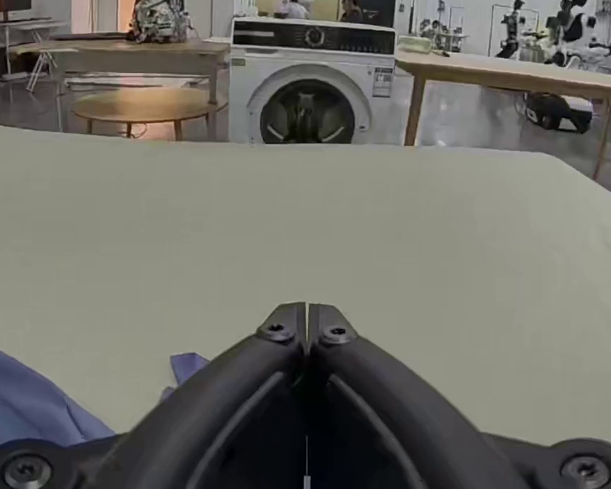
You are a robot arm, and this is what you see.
**Estimate the distance between the camera and pixel x=25, y=119. Tell me briefly.**
Around 9.0 feet.

**Calculate the distance from pixel x=35, y=30 to pixel x=25, y=119. Tell me briefly.**
That's roughly 8.7 feet.

**Tell me which of pixel x=176, y=146 and pixel x=598, y=172 is more distant from the lens. Tell me briefly.**
Pixel x=598, y=172, I'd say.

**Pixel x=350, y=135 — depth? Tell me briefly.**
Somewhere near 4.7 feet.

**What's the 3D distance pixel x=235, y=130 to pixel x=598, y=172? Tell me briefly.**
Best guess: 7.7 feet.

**What is the distance between the camera and pixel x=35, y=30? Tell me briefly.**
13.6 feet or so.

**Out of pixel x=546, y=325 and pixel x=235, y=130, which is closer in? Tell me briefly.**
Going with pixel x=546, y=325.

